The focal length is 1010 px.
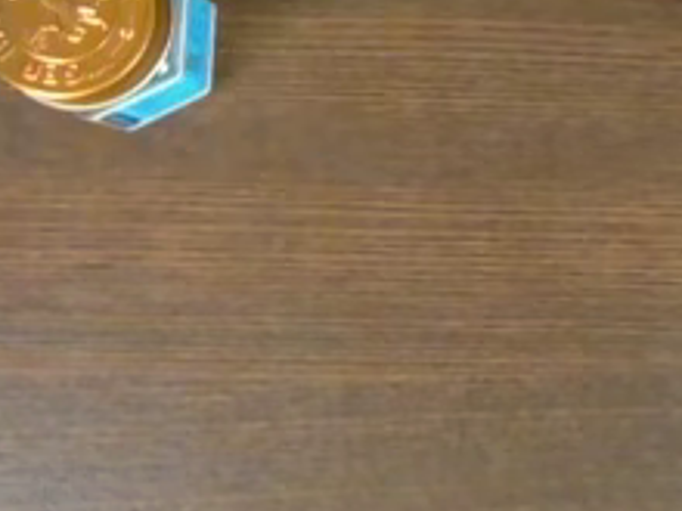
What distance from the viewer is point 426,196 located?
0.269m

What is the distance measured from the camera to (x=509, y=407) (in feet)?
0.877

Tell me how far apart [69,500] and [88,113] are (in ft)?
0.343

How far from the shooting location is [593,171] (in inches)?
10.32

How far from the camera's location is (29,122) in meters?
0.283

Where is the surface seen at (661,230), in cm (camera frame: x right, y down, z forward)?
(8.6, -0.6, 26.0)

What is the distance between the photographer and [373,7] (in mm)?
270

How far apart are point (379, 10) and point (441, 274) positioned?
72 millimetres

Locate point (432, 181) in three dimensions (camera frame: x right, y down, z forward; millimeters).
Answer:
(25, -20, 268)

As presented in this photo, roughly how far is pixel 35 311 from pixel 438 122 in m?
0.114

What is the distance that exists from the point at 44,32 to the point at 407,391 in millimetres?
121

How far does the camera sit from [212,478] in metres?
0.279

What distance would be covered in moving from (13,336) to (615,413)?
15.7cm

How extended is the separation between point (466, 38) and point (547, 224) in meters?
0.054

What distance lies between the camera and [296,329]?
0.902ft

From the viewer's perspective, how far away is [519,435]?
10.51 inches

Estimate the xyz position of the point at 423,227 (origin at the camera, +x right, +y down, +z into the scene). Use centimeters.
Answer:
(2.3, -0.7, 26.9)

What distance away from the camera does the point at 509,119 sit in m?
0.265
